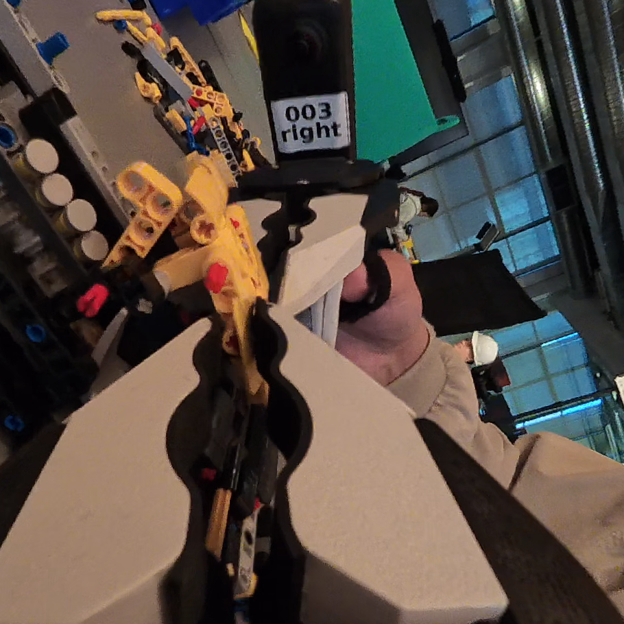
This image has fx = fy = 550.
Q: What's the depth to point (246, 159)? [centimeters] No need to be exact. Write numbers in words.
A: forty centimetres
Q: Find the distance between point (516, 623) and point (579, 87). [centimeters] No need to be exact. Write numbers in words.
A: six hundred twenty-one centimetres
Q: Compare point (150, 387) with point (528, 582): which one is closer to the camera?
A: point (528, 582)
